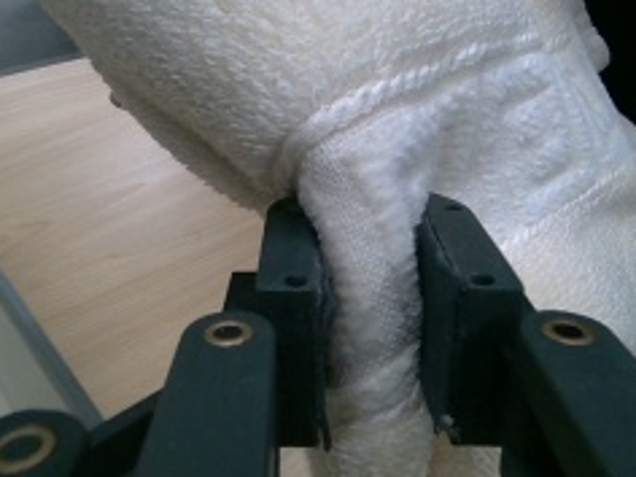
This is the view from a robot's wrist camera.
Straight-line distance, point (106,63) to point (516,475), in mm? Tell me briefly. Straight line: 89 millimetres.
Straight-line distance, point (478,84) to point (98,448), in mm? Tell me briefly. Straight line: 89 millimetres.
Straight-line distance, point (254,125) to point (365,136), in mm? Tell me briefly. Straight line: 17 millimetres.
